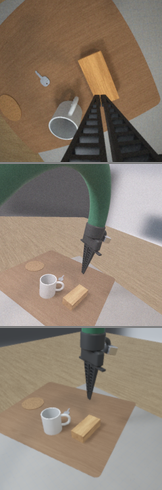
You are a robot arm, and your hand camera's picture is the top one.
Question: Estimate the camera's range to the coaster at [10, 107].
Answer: 35.1 centimeters

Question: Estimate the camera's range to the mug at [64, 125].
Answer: 31.2 centimeters

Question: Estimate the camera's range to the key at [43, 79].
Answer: 30.3 centimeters

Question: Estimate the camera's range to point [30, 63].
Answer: 29.7 centimeters

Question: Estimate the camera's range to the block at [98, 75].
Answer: 25.1 centimeters

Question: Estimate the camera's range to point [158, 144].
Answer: 33.4 centimeters

